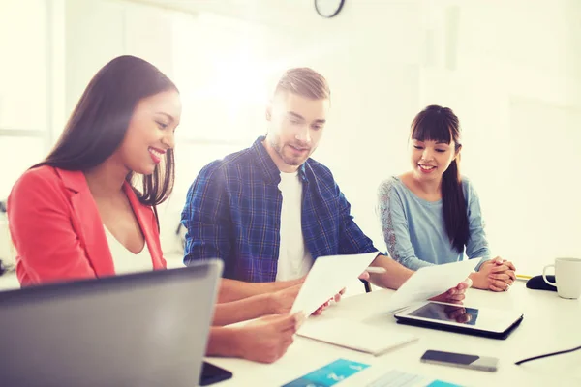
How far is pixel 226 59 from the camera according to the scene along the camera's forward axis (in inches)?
138

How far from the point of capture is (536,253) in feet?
13.0

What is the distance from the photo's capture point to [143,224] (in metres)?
1.51

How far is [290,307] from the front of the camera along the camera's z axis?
4.11 ft

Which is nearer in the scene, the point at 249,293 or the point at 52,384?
the point at 52,384

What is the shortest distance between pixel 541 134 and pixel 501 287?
2.59 meters

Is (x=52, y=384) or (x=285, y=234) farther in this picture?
(x=285, y=234)

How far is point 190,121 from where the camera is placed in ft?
11.1

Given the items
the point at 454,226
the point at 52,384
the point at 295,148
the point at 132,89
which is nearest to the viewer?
the point at 52,384

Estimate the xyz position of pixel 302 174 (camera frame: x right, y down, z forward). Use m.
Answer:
(0.04, -0.07, 1.92)

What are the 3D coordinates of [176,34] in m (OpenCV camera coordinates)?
(-0.71, -1.00, 3.25)

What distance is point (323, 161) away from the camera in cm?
370

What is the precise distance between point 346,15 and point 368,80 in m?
0.47

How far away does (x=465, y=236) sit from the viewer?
7.14ft

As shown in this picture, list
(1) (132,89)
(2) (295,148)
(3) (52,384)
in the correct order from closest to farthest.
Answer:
(3) (52,384), (1) (132,89), (2) (295,148)

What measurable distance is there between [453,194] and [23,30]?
2301 mm

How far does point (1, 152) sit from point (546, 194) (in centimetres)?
367

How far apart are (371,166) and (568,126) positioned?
5.26ft

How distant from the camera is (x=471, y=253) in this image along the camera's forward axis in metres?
2.16

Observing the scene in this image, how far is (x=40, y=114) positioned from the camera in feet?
9.08

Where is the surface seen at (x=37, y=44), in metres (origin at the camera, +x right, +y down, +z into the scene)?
(-1.33, -0.79, 2.73)

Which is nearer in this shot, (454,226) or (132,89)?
(132,89)

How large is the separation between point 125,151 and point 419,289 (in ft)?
2.85
